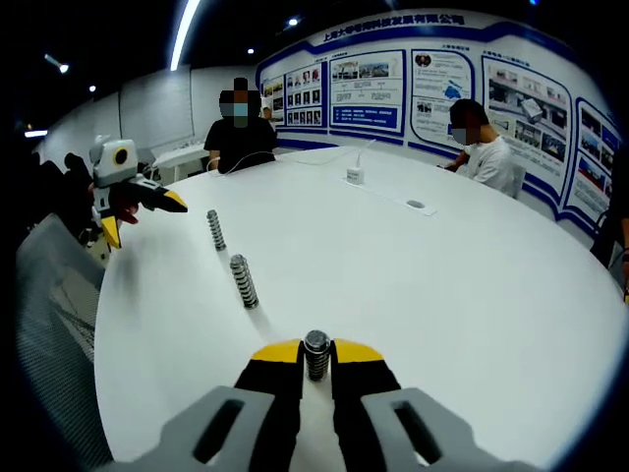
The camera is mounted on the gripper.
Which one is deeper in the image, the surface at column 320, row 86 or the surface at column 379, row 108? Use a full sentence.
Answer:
Of the surface at column 379, row 108 and the surface at column 320, row 86, the one sitting further away is the surface at column 320, row 86.
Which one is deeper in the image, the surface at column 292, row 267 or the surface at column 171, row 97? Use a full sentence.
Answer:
Of the surface at column 171, row 97 and the surface at column 292, row 267, the one sitting further away is the surface at column 171, row 97.
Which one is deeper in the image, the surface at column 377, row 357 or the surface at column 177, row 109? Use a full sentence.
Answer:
Of the surface at column 177, row 109 and the surface at column 377, row 357, the one sitting further away is the surface at column 177, row 109.
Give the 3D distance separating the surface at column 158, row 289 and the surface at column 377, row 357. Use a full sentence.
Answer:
The actual distance between the surface at column 158, row 289 and the surface at column 377, row 357 is close to 0.25 metres.
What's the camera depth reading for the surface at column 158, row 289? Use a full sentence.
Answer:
Relative to the camera, the surface at column 158, row 289 sits at a depth of 0.20 metres.
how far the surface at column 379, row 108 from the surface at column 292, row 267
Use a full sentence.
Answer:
From the surface at column 379, row 108 to the surface at column 292, row 267 it is 2.41 metres.
